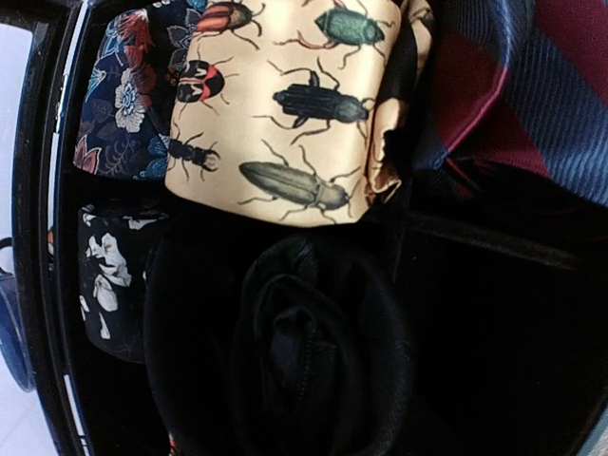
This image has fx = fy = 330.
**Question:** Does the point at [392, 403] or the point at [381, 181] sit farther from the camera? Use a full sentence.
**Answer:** Of the point at [392, 403] and the point at [381, 181], the camera is farther from the point at [381, 181].

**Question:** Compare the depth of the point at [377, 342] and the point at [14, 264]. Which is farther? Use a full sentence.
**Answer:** Between the point at [377, 342] and the point at [14, 264], the one lying at greater depth is the point at [14, 264].

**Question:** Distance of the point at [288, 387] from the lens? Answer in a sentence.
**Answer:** The distance from the camera to the point at [288, 387] comes out to 0.072 meters.

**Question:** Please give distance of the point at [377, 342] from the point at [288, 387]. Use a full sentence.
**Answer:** As the crow flies, the point at [377, 342] to the point at [288, 387] is 0.024 meters.

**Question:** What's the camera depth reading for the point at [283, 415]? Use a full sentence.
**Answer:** Looking through the camera, the point at [283, 415] is about 0.070 meters away.

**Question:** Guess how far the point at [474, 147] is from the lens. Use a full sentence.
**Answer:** Along the camera's viewing axis, the point at [474, 147] is 0.064 meters out.

